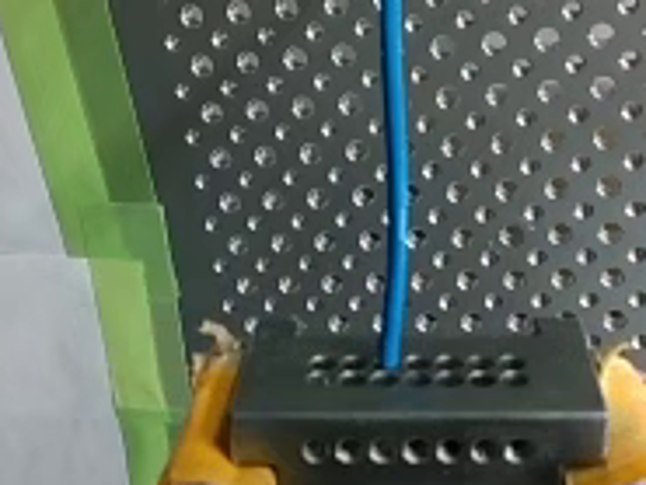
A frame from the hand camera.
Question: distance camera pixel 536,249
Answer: 42.8 cm

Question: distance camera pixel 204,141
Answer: 44.7 cm

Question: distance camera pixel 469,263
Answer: 43.8 cm

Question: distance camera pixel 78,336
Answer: 51.0 cm

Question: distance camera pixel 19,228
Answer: 49.2 cm

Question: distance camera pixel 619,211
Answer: 41.1 cm

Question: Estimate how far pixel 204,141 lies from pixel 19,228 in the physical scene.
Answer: 10.5 cm

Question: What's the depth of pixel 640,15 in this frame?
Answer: 37.9 cm

